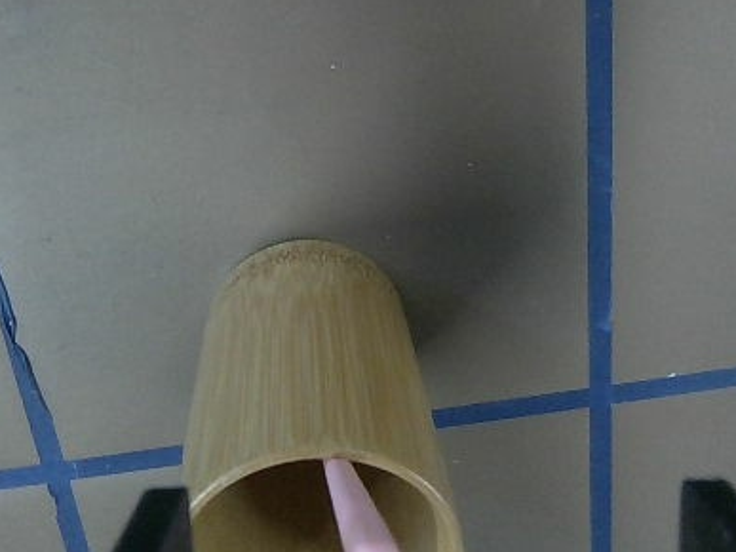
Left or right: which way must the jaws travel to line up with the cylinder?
left

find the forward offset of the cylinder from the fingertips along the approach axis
10.3 centimetres

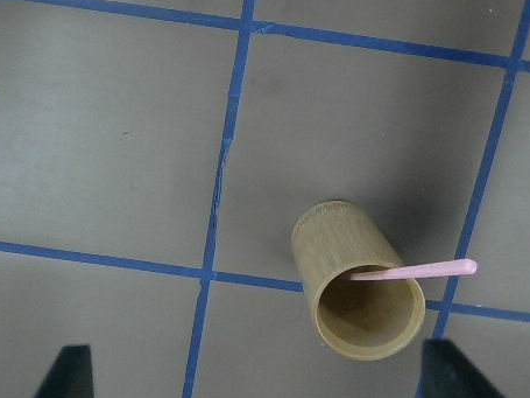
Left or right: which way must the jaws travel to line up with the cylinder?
right

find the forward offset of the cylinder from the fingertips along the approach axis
27.5 centimetres

